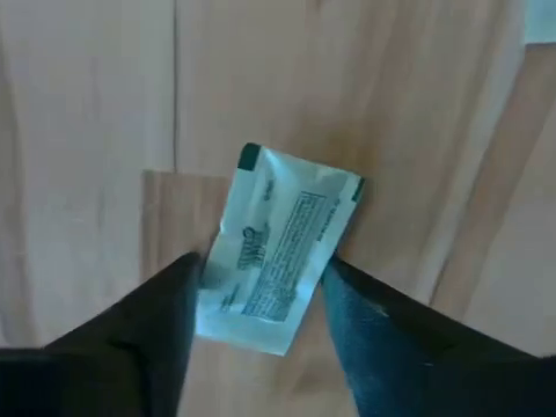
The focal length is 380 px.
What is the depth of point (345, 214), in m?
0.098
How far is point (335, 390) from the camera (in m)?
0.129
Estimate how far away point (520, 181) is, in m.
0.098
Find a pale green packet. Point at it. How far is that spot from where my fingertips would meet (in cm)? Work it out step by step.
Where the fingertips would meet: at (266, 277), depth ≈ 11.0 cm
Pale green packet: at (293, 196), depth ≈ 9.6 cm
Ahead = object depth − fingertip depth = 9.6 − 11.0 = -1.4 cm
Right of the fingertips ≈ 0.6 cm
Down from the fingertips ≈ -2.3 cm
Straight-line distance = √(ahead² + right² + down²) = √((-1.4)² + 0.6² + (-2.3)²) = 2.8 cm
